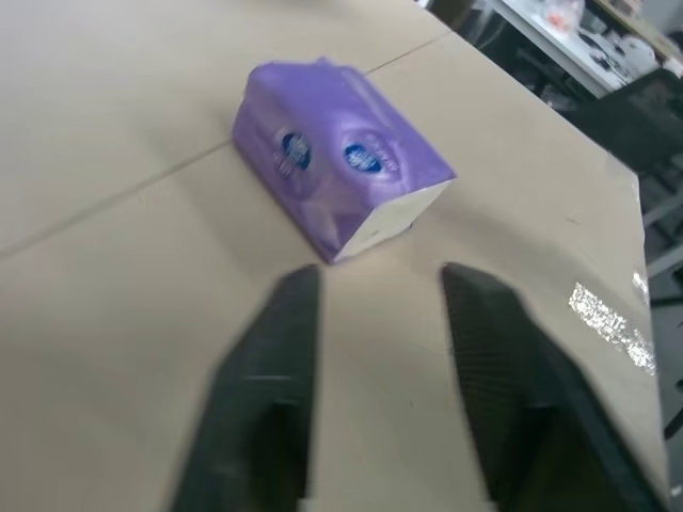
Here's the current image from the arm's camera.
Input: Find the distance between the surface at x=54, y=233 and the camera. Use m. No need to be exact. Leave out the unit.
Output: 0.16
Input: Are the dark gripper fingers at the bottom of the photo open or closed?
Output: Open, holding nothing
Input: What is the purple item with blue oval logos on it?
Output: It is a soft plastic-wrapped pack of tissues.
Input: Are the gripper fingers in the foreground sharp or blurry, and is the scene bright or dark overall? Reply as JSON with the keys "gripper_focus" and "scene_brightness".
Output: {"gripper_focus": "blurry", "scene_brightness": "bright"}
